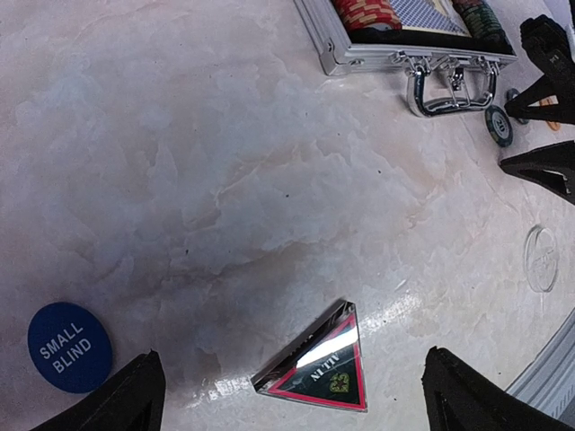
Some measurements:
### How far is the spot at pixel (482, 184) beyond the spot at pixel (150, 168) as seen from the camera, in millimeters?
67

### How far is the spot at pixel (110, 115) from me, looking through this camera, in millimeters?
147

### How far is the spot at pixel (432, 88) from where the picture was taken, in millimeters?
214

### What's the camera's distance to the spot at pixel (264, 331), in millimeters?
157

